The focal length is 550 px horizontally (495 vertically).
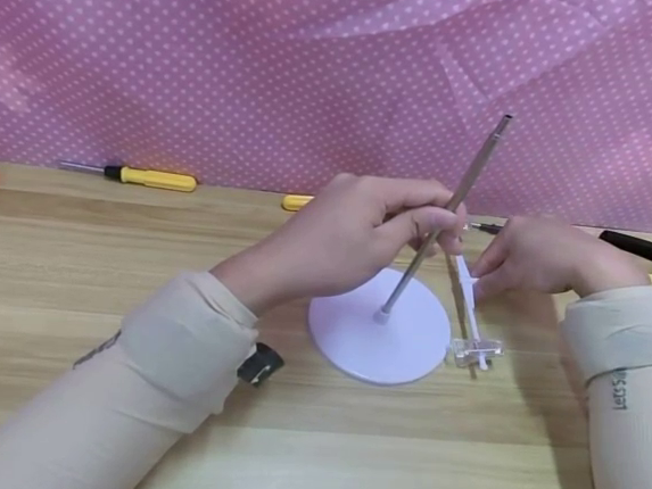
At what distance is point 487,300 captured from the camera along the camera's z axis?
531 mm

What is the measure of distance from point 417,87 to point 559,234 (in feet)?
0.578

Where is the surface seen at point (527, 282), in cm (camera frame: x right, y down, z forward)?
(16.5, 3.4, 44.7)

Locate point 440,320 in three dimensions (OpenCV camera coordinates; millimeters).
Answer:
(104, 75, 498)

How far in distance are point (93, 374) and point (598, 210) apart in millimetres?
552

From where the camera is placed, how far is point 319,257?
31.5cm

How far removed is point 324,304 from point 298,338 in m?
0.042

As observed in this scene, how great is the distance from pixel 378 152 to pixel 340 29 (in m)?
0.151

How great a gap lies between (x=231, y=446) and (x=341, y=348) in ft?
0.392

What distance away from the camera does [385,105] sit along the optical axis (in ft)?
1.554

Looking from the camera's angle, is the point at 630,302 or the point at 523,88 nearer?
the point at 630,302

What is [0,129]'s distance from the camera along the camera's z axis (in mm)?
519

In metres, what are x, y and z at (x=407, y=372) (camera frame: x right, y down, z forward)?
(0.068, 0.117, 0.462)

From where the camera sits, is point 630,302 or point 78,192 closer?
point 630,302

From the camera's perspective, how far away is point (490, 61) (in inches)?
17.21

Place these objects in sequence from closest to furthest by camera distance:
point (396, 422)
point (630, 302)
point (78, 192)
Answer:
1. point (630, 302)
2. point (396, 422)
3. point (78, 192)

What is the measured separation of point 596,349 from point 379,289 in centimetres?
19.0

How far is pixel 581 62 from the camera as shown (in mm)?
444

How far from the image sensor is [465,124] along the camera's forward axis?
48.9 cm

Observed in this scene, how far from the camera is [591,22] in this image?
0.413m

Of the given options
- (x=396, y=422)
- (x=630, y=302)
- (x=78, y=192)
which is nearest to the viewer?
(x=630, y=302)

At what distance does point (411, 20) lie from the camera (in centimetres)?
39.5
